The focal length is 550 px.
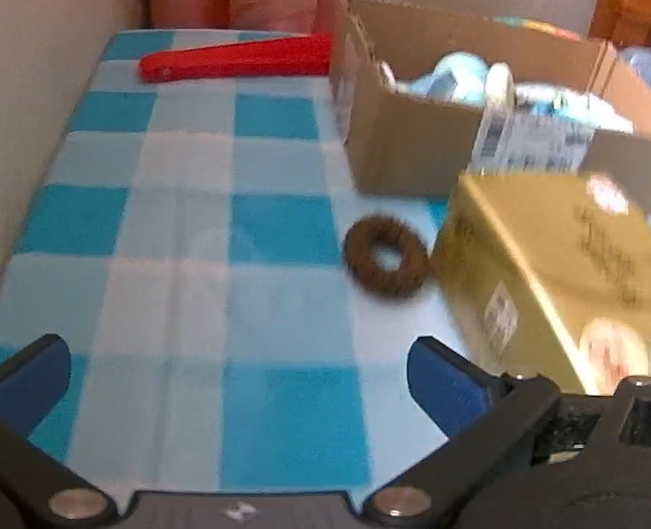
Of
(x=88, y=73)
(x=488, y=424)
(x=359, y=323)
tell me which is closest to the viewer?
(x=488, y=424)

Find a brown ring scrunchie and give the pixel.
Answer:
(386, 260)

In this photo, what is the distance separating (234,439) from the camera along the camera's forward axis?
194 mm

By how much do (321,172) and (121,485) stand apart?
0.210 meters

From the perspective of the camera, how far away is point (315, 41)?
41.6 centimetres

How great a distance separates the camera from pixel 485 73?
34.9 centimetres

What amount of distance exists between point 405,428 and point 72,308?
150mm

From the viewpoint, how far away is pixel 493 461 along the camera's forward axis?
7.6 cm

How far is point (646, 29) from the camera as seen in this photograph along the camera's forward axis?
985 mm

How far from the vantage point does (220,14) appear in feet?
1.859

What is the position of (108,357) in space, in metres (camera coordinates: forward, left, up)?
(0.209, 0.087, -0.039)

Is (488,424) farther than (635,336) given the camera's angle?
No

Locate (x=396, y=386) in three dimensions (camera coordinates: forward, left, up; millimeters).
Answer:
(222, -30, -50)

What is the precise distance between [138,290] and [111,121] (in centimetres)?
15.2

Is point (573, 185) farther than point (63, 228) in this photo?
No

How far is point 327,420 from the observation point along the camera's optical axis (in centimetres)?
20.6

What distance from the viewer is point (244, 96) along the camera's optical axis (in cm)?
37.5

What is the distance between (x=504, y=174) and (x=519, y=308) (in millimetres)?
68

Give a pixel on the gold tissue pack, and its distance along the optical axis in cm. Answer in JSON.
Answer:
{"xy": [556, 270], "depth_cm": 19.3}
